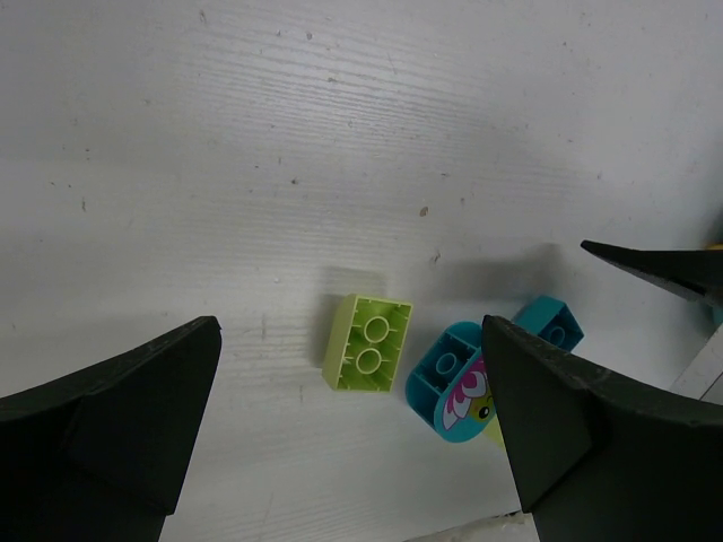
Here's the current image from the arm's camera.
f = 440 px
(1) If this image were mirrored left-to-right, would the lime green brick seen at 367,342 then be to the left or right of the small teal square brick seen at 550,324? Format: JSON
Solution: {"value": "right"}
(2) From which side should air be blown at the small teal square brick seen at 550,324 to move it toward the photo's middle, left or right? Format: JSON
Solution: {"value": "right"}
